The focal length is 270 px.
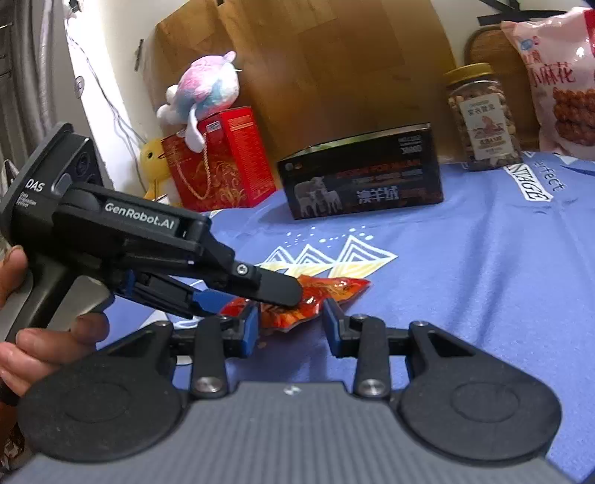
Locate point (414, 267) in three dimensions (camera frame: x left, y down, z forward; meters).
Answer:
(-0.093, 0.021, 0.194)

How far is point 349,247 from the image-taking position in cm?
25.8

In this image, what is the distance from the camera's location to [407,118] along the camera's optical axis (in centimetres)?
43.1

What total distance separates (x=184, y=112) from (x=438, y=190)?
1.505ft

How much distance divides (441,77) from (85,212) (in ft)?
1.656

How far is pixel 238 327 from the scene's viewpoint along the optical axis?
0.098 meters

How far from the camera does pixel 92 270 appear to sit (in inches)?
4.62

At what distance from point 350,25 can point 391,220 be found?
0.372 m

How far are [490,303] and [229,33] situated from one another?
652 mm

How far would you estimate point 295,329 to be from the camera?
0.184 meters

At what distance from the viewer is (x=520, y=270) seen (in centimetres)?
13.7

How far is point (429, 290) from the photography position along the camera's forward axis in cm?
16.7

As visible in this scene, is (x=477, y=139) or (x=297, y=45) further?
(x=297, y=45)

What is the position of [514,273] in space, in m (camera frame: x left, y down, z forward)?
(-0.147, 0.022, 0.138)

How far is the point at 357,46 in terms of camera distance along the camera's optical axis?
392 mm

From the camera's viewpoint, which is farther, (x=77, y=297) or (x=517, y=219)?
(x=517, y=219)

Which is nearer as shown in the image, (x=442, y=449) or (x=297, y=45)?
(x=442, y=449)

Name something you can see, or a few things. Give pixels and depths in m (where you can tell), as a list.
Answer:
- plush toy [205, 90]: 0.434 m
- red gift bag [219, 159]: 0.511 m
- packet [326, 294]
